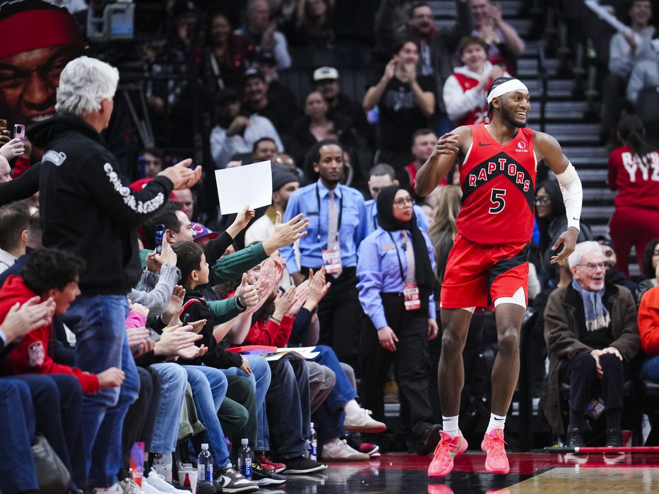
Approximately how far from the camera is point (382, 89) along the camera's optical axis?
2206 cm

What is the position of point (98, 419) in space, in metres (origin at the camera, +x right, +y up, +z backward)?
(-0.96, -0.72, -9.68)

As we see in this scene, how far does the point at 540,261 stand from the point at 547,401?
3.31 m

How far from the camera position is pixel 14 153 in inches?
474

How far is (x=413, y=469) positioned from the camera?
13798 millimetres

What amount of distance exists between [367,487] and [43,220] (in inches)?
122

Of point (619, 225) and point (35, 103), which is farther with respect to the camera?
point (619, 225)

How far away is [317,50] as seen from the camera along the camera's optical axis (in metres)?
26.0

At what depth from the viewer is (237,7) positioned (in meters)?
27.8

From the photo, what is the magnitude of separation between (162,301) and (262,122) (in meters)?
10.9

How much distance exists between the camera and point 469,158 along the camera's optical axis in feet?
41.1

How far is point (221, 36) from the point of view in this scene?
24.1 m

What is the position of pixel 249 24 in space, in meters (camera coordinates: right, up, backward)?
(-0.87, 2.45, -25.67)

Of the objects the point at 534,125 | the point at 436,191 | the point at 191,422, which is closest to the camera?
the point at 191,422

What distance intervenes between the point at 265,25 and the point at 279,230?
12.7m

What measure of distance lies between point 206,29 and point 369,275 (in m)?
7.94

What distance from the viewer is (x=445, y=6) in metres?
29.1

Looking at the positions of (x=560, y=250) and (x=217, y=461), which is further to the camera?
(x=560, y=250)

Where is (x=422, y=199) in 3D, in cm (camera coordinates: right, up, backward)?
(83, 42, -2078)

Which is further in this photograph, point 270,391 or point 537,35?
point 537,35

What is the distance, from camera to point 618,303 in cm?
1663

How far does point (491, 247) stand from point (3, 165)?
2634mm

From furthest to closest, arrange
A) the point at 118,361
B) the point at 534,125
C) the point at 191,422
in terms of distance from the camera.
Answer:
the point at 534,125, the point at 191,422, the point at 118,361
